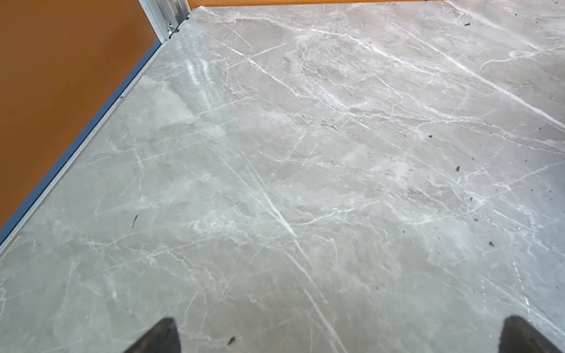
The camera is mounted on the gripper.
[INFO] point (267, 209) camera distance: 8.8 inches.
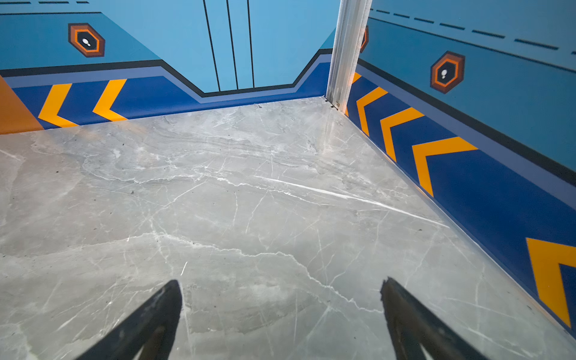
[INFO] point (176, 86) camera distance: 15.6 inches.
